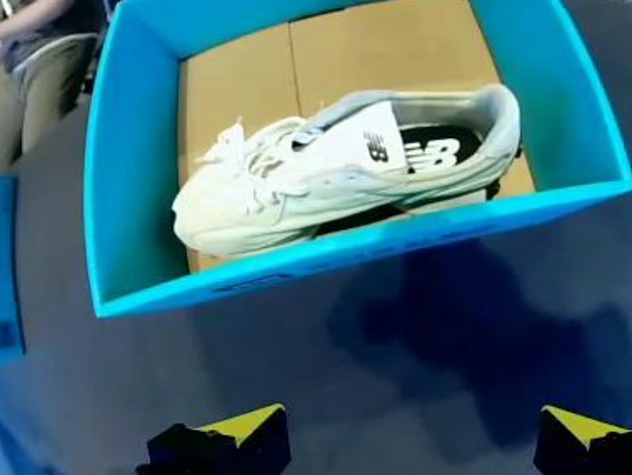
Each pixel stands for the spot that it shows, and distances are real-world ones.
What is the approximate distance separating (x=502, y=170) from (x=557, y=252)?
0.13 meters

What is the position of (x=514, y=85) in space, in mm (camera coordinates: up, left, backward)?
(157, -180, -281)

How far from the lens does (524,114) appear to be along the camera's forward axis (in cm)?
27.5

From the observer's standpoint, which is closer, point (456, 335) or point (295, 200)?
point (295, 200)

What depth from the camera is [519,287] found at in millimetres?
285

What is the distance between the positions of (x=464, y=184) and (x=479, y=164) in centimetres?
1.9

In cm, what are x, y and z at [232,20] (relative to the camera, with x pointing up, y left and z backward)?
(24.6, 11.2, -34.2)

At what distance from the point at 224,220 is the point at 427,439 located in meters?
0.27

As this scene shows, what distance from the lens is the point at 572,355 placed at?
26.3 centimetres

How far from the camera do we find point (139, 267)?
273mm

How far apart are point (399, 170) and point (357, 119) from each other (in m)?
0.05

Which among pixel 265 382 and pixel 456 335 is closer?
pixel 456 335

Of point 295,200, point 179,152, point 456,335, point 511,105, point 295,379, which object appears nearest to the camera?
point 511,105

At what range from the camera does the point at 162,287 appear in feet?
0.67

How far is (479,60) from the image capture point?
314mm

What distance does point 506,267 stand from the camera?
0.29 meters

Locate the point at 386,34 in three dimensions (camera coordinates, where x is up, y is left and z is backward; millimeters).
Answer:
(227, -61, -339)

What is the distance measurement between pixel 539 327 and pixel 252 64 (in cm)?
41.4

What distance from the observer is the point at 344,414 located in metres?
0.31

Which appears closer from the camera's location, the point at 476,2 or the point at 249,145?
the point at 249,145

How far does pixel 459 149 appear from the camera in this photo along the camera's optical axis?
10.41 inches

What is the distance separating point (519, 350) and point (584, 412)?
0.11 m

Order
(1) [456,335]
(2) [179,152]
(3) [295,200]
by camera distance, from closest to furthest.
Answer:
(3) [295,200] < (1) [456,335] < (2) [179,152]
